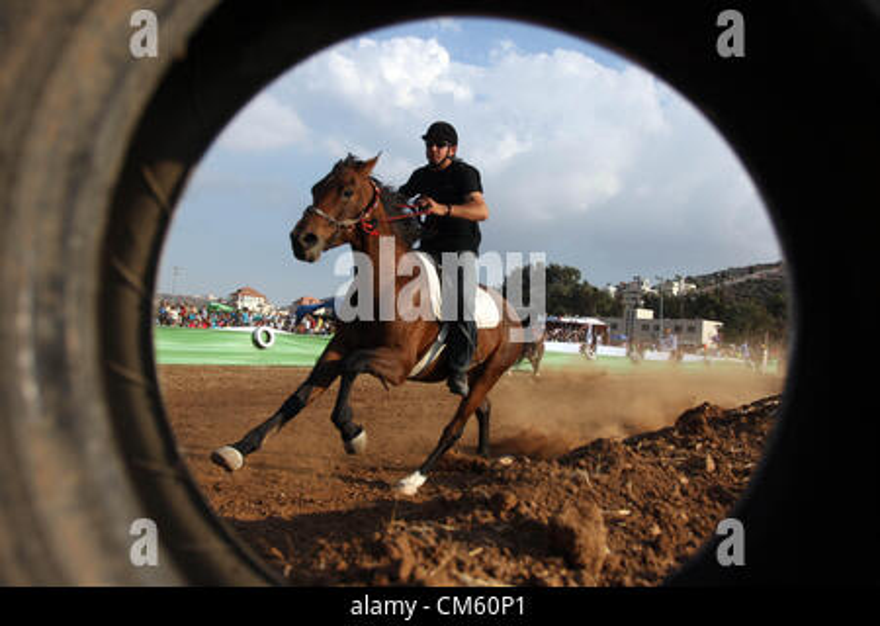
- For my depth test, please say which of the mound of dirt seen at (536,513) and the rider's boot seen at (460,355) is the farther object.
- The rider's boot
- For my depth test, please say which of the horse seen at (380,335) and the spot at (94,163) is the farther object.
- The horse seen at (380,335)
- For my depth test, please say which of the spot at (34,143) and the spot at (118,239) is the farther object.
- The spot at (118,239)
